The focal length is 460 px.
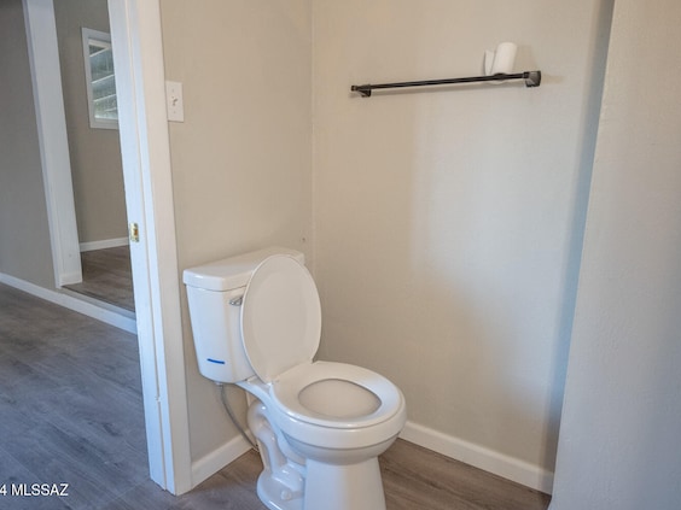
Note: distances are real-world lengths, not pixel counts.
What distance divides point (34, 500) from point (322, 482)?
1.01m

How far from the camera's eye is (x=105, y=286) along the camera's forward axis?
11.8 ft

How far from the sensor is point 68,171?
3.45 metres

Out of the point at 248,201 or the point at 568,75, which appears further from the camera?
the point at 248,201

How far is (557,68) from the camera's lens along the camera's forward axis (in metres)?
1.40

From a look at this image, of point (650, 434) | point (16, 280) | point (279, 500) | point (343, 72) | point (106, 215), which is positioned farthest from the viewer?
point (106, 215)

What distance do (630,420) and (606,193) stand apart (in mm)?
605

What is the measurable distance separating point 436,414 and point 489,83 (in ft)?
4.13

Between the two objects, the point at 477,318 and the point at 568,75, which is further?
the point at 477,318

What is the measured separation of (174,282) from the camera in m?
1.50

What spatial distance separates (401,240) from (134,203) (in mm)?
956

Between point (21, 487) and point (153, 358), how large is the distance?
698 mm

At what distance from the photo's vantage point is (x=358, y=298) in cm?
198

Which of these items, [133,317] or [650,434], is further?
[133,317]

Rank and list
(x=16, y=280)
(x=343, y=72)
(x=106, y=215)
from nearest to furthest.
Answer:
1. (x=343, y=72)
2. (x=16, y=280)
3. (x=106, y=215)

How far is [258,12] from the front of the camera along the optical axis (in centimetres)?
166

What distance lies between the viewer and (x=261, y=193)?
5.86ft

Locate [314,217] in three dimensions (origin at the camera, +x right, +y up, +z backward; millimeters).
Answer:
(-114, 166, -2047)

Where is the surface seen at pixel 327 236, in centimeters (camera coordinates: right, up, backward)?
(-6, 8, -203)

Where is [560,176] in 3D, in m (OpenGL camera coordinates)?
(0.69, 0.25, -1.44)

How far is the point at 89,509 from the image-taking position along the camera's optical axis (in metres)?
1.54

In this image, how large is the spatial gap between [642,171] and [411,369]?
1.12 metres

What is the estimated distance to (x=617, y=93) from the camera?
1119 mm
